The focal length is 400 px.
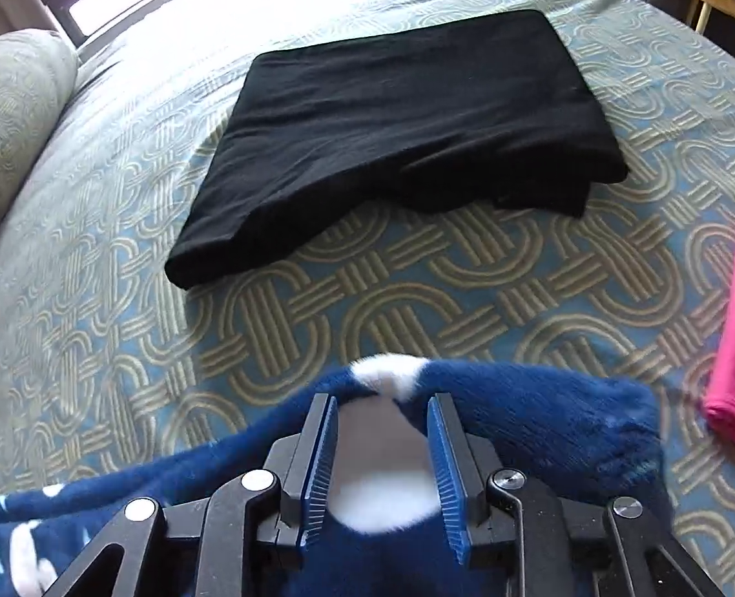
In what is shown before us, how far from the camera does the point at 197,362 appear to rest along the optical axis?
22.5 cm

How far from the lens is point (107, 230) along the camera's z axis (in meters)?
0.318

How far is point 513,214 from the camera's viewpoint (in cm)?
20.9

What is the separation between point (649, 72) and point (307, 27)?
380 mm

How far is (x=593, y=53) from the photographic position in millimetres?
263

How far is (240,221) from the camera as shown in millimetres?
211

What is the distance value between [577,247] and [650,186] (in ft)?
0.250

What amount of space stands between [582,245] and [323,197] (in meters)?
0.142

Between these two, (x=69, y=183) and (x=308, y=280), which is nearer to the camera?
(x=308, y=280)

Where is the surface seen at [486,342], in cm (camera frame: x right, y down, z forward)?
(5.7, 2.1, 18.6)

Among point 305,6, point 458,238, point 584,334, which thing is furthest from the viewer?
point 305,6

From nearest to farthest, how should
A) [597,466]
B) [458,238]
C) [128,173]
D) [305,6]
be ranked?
[597,466] → [458,238] → [128,173] → [305,6]

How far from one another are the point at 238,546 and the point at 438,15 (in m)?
0.462

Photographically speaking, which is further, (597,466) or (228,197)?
(228,197)

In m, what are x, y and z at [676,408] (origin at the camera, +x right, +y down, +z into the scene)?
(0.143, 0.051, 0.139)

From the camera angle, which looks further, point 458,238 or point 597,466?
point 458,238

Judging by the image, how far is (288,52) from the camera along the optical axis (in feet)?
1.021

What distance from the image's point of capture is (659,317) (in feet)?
0.528

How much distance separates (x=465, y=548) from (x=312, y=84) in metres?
0.306

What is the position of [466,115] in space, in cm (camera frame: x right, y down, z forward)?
(5.7, -10.7, 20.9)

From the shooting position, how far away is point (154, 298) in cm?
26.0

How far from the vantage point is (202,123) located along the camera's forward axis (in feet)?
1.148

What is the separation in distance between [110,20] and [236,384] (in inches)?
81.39
